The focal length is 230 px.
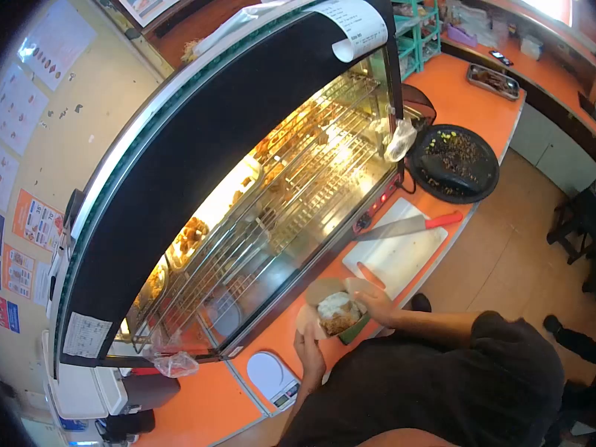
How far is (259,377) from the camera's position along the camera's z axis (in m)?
0.63

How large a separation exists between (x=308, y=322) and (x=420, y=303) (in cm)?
105.6

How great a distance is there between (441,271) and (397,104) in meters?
1.15

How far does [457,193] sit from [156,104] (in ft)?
2.59

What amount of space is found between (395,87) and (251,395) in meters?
1.02

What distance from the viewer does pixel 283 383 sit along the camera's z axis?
60.1 cm

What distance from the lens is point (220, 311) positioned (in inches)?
25.96

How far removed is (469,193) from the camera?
58.2cm

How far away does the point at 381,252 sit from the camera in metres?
0.67

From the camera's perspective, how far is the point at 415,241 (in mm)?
642

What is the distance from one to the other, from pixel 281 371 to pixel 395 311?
44.7 centimetres

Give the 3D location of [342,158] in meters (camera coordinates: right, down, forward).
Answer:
(0.136, -0.204, 0.680)

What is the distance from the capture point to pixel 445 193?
2.055ft

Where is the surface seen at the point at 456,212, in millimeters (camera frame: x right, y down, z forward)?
(507, -40, 604)

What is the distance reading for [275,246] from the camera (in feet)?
2.21

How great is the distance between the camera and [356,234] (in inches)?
27.18

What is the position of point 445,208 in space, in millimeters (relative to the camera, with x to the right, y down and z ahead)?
(470, -50, 621)
